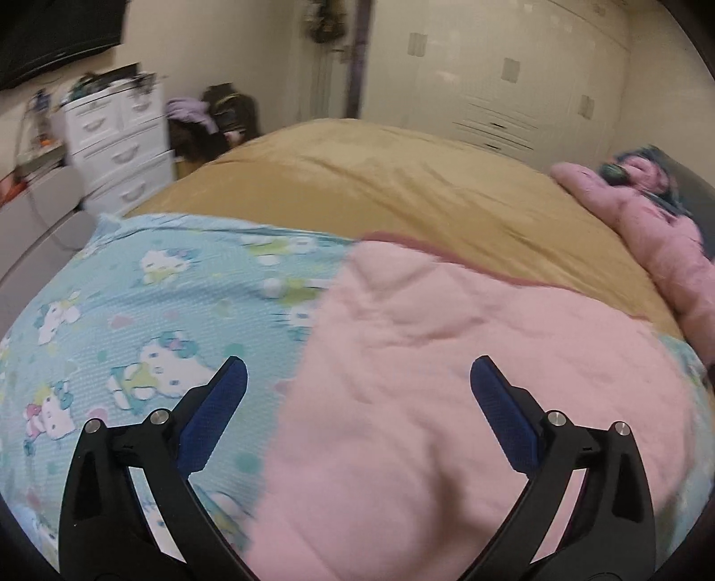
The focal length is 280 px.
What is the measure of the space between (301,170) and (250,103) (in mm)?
1546

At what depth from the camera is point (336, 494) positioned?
112 mm

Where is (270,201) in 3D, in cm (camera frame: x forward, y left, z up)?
(48.3, 16.3, 15.6)

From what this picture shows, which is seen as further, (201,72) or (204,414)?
(201,72)

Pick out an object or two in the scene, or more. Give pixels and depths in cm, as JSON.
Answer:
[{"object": "mustard-yellow cover", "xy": [380, 187], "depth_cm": 58.7}]

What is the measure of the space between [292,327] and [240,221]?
220 mm

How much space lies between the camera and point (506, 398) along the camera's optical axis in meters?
0.078

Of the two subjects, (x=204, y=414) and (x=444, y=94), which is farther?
(x=444, y=94)

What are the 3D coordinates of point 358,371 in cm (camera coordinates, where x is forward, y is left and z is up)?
(16.2, -0.1, -5.3)

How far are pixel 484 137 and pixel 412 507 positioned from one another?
2532 mm

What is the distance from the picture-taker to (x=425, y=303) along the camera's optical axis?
21.6 centimetres

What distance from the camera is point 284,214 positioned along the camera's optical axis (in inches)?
17.99

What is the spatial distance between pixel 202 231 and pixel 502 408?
17.51 inches

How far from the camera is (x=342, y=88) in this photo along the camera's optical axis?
2118 mm

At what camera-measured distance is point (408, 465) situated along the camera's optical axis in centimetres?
11.9

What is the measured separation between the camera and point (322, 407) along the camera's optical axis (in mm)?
144

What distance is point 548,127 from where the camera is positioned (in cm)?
167.1

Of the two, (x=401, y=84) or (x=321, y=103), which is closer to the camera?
(x=401, y=84)
